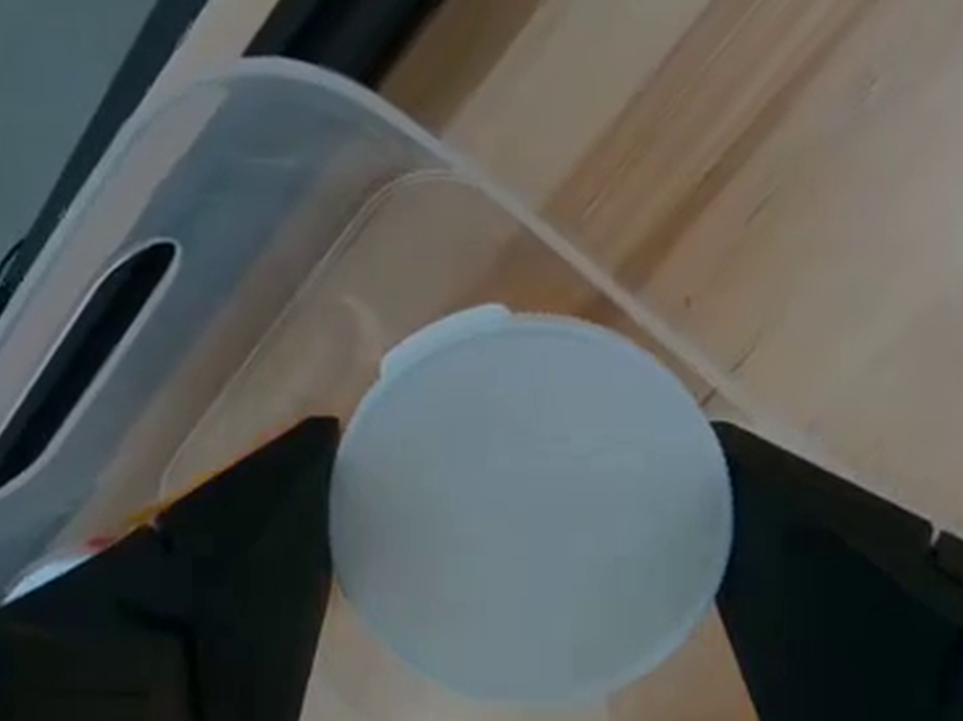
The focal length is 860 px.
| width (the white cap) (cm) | 4.4 |
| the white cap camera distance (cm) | 9.5 |
